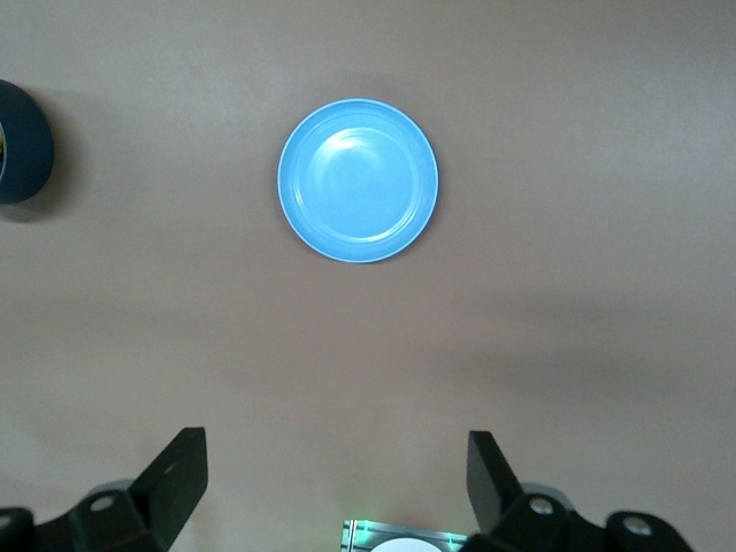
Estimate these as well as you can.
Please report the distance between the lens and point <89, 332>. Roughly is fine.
about 25in

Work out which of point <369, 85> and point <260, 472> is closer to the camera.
point <369, 85>

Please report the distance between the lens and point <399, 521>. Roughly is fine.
about 26in

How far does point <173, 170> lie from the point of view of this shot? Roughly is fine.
about 23in

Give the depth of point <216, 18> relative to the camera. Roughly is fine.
about 21in

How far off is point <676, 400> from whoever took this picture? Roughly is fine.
about 23in

